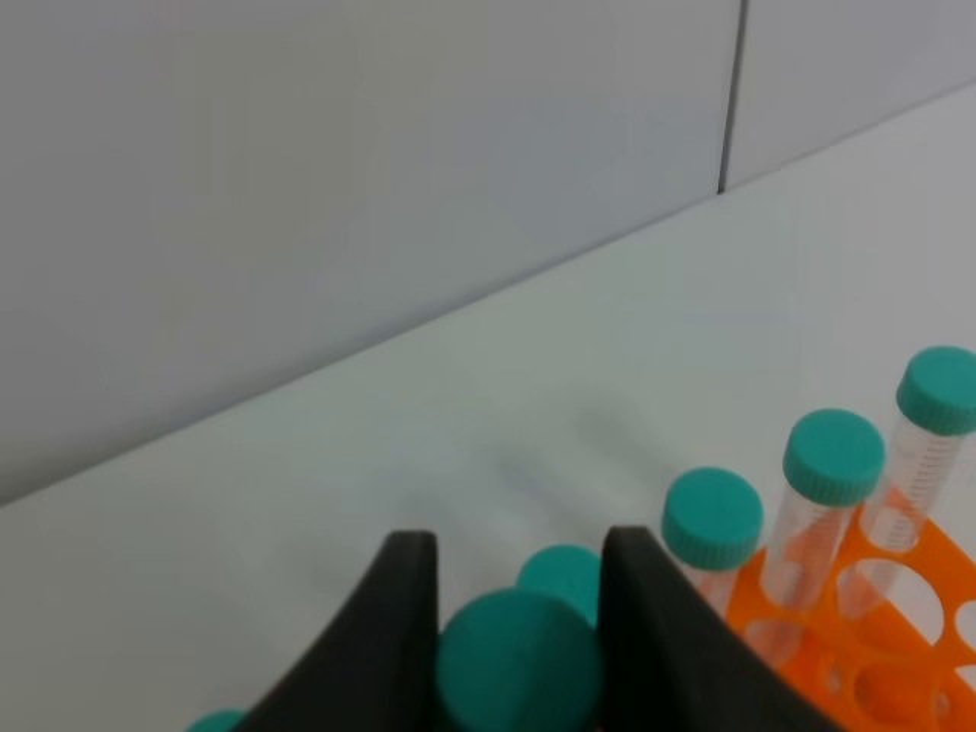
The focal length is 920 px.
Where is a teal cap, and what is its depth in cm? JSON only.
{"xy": [712, 510], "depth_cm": 22.4}
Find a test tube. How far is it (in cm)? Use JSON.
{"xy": [834, 449], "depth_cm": 22.8}
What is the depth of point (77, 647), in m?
0.338
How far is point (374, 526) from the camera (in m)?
0.374
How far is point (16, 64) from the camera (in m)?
0.312
